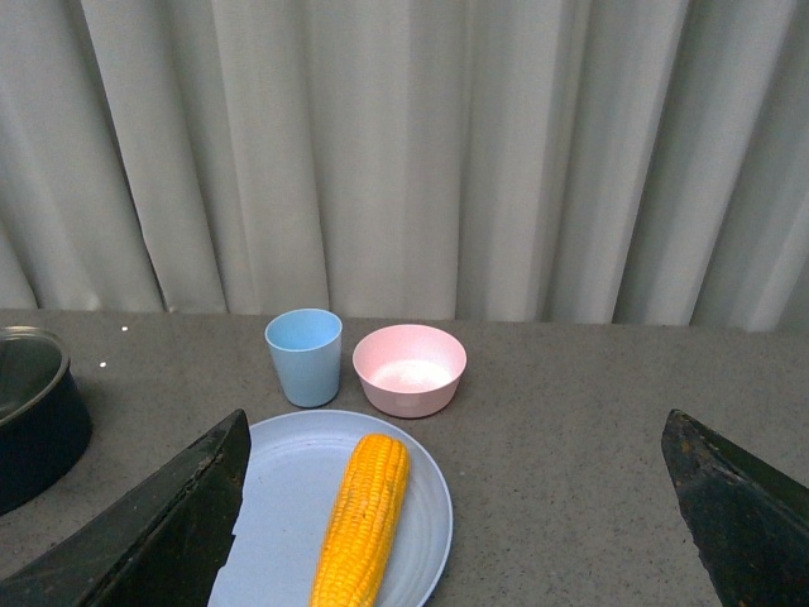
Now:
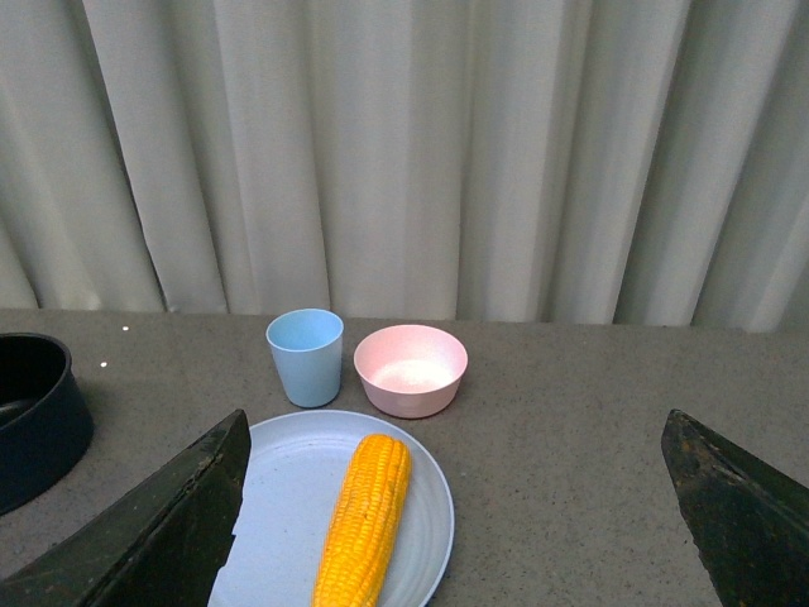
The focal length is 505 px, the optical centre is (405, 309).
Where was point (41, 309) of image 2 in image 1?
[40, 309]
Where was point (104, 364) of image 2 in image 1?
[103, 364]
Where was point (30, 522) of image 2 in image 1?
[29, 522]
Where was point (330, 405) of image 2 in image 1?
[329, 405]
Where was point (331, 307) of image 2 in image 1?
[330, 307]
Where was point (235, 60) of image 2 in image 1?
[234, 60]
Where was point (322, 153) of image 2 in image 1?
[321, 153]
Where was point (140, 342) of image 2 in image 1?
[140, 342]
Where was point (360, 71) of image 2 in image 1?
[359, 71]
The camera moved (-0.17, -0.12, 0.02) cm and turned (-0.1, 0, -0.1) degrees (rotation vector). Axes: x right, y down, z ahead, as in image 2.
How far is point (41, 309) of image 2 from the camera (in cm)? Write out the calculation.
Match in image 1: (40, 309)
Lens distortion: small
Corrected for the turn = (40, 309) rotated by (0.1, 0, 0.1) degrees = (40, 307)
Shift in y = 307 - 309 = -2 px, too small to triangulate
Estimated depth ≈ 71.5 cm
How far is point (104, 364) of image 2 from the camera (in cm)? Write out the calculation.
Match in image 1: (103, 364)
Lens distortion: small
Corrected for the turn = (103, 364) rotated by (0.1, 0, 0.1) degrees = (103, 363)
Shift in x = 103 - 104 = -1 px, too small to triangulate
Estimated depth ≈ 60.1 cm
